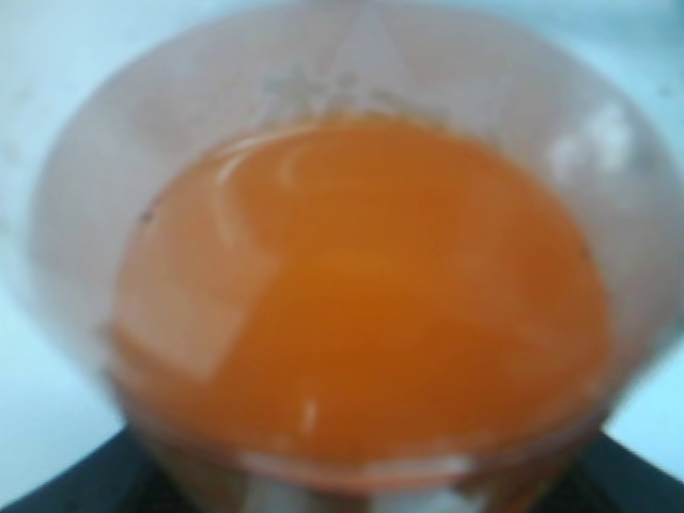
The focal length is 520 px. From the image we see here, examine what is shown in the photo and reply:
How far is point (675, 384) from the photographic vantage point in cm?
19.9

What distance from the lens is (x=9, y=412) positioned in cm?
20.2

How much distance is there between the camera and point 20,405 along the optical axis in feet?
0.667

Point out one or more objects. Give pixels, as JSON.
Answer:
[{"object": "blurred orange bottle", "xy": [358, 290]}]

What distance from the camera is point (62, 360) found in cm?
21.5

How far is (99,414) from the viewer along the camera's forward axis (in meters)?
0.200

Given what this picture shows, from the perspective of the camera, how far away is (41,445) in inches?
7.61

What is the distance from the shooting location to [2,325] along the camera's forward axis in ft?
0.740

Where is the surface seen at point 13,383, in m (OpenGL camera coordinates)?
(-0.130, -0.057, -0.209)

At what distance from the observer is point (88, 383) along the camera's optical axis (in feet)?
0.682

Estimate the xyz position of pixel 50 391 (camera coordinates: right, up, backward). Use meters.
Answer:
(-0.113, -0.059, -0.206)
